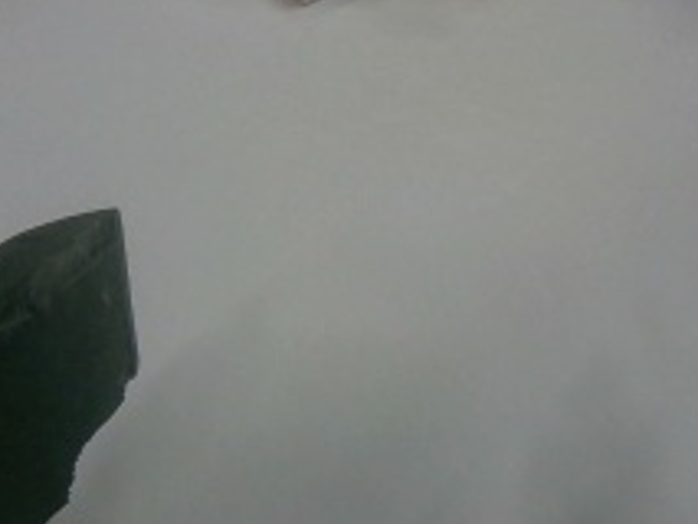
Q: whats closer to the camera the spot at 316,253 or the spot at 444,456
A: the spot at 444,456
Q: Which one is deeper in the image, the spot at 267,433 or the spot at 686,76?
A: the spot at 686,76
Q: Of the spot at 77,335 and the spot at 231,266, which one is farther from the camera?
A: the spot at 231,266
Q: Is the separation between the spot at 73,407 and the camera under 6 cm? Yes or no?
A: no
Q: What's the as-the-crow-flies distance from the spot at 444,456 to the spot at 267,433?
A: 4.0 cm
